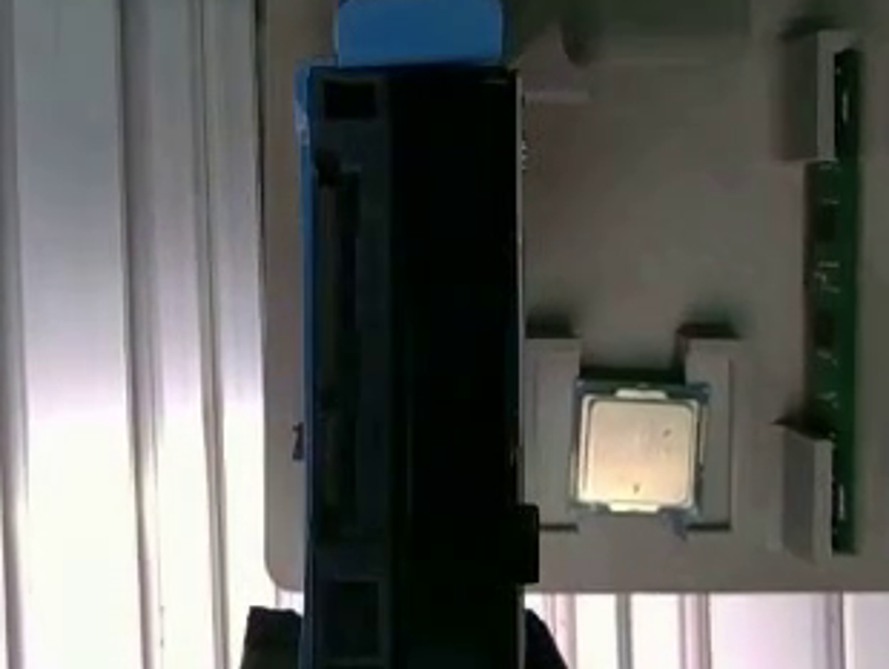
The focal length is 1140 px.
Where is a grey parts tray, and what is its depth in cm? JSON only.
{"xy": [646, 165], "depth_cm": 32.6}
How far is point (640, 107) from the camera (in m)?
0.33
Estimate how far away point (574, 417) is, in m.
0.32
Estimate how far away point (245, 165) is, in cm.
33.3
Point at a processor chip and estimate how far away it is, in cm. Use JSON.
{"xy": [640, 434], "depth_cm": 31.4}
